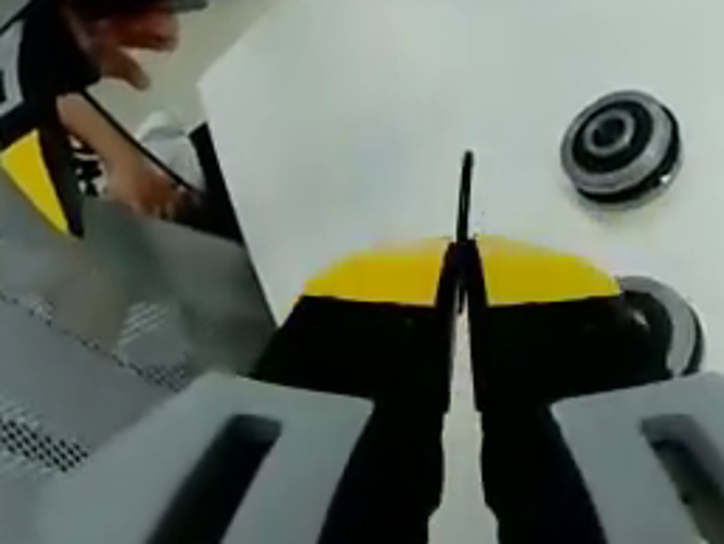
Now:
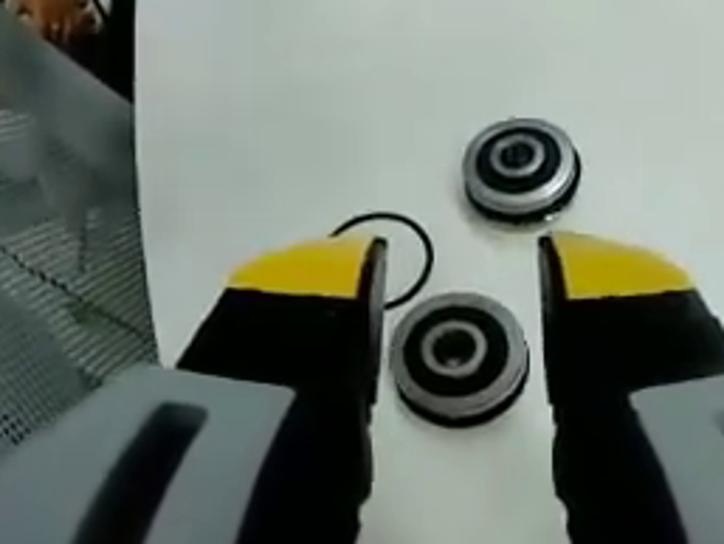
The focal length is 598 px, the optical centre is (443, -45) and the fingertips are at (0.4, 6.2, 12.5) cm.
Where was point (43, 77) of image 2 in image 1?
[157, 247]
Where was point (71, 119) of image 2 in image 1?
[194, 279]
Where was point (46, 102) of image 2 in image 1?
[168, 271]
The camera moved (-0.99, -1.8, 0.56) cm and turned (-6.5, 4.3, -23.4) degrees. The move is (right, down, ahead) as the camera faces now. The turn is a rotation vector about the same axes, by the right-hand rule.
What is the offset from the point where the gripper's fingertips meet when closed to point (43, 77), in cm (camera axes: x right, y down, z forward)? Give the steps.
Same point in image 1: (157, 247)
Lens distortion: too large to triangulate
Depth ≈ 25.8 cm
Right of the camera ≈ -21.0 cm
Down from the camera ≈ 6.4 cm
From the fingertips = (right, down, depth) − fingertips = (-21.0, 6.4, 25.8) − (0.4, 6.2, 12.5) = (-21.4, 0.2, 13.3) cm
Would the fingertips close on that exact spot? no
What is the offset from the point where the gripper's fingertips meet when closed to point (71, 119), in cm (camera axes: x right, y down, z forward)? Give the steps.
Same point in image 1: (194, 279)
Lens distortion: too large to triangulate
Depth ≈ 26.1 cm
Right of the camera ≈ -19.5 cm
Down from the camera ≈ 8.6 cm
From the fingertips = (right, down, depth) − fingertips = (-19.5, 8.6, 26.1) − (0.4, 6.2, 12.5) = (-19.9, 2.4, 13.6) cm
Would the fingertips close on that exact spot? no
